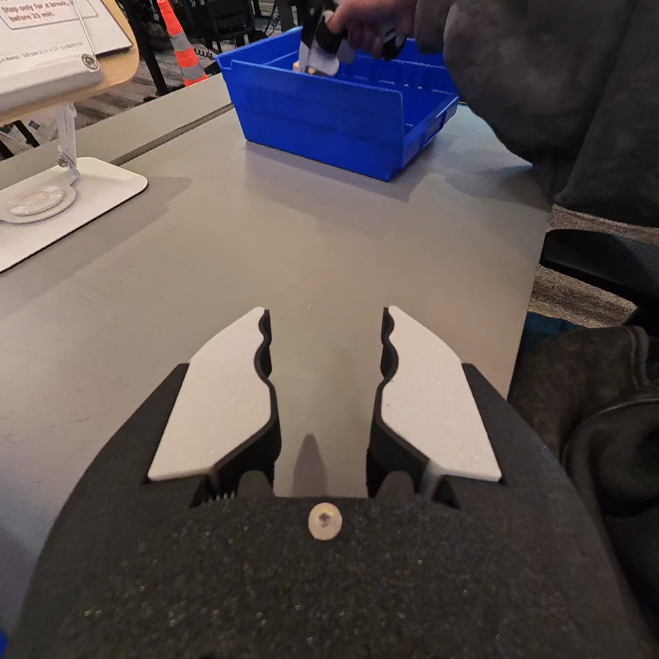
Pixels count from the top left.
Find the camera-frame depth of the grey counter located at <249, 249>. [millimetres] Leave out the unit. 308
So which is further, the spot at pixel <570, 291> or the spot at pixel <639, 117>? spot at pixel <570, 291>
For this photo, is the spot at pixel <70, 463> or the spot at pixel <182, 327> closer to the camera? spot at pixel <70, 463>
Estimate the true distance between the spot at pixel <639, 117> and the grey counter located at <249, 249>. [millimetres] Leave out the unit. 380
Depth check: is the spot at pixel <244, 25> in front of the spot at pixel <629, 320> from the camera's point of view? No.
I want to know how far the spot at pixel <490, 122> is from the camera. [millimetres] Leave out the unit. 329
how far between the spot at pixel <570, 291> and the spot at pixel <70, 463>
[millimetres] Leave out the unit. 1577
